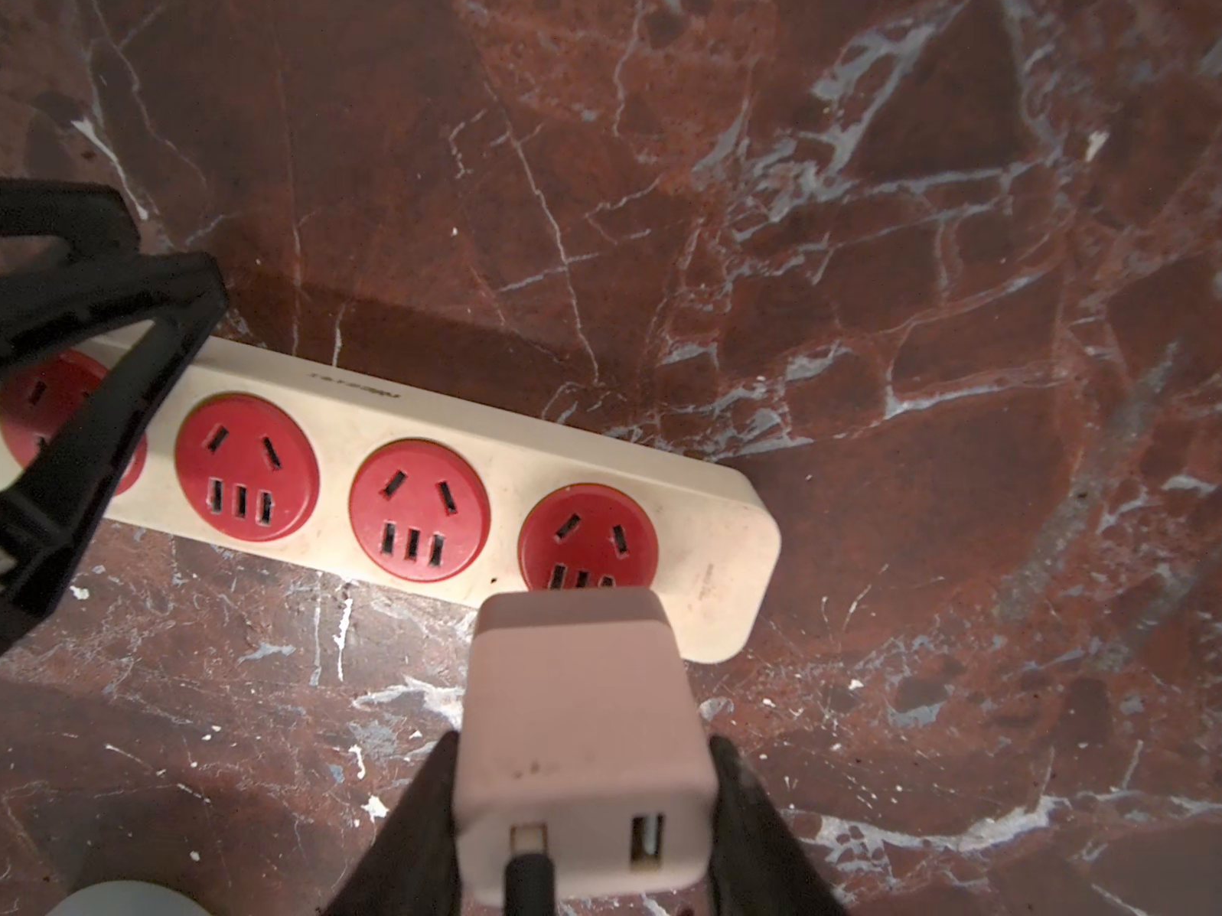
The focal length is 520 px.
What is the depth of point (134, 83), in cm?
13.6
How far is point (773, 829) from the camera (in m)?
0.071
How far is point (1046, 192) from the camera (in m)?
0.135
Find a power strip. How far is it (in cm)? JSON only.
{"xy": [716, 531], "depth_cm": 13.3}
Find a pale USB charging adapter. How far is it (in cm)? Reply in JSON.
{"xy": [584, 774], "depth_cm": 7.7}
